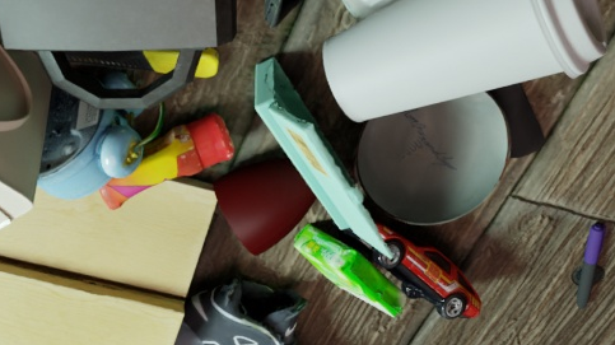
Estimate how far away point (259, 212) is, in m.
1.131
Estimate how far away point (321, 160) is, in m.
1.072
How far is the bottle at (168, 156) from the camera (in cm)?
112.0
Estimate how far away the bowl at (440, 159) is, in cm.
111.8
